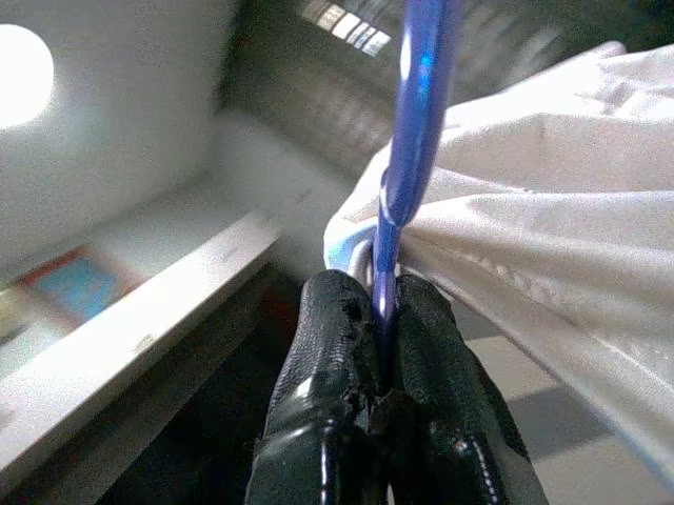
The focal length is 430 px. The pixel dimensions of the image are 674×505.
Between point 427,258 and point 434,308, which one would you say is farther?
point 427,258

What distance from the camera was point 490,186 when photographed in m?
0.120

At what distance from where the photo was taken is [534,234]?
0.097 m

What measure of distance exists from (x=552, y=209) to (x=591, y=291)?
2.1cm

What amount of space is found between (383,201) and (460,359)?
2.8 centimetres

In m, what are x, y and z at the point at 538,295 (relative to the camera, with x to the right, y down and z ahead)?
(0.046, 0.011, 0.097)

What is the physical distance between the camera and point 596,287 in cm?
9.0

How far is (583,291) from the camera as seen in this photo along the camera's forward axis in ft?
0.299

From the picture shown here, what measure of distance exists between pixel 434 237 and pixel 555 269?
0.092ft

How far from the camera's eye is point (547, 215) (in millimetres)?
99

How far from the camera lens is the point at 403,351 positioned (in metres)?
0.070

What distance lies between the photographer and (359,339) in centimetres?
6.9

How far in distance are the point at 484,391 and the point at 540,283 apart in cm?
4.4

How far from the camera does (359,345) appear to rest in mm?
68

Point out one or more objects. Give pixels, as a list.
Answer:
- purple hanger (416,138)

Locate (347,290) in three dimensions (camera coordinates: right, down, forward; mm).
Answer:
(2, 8, 77)
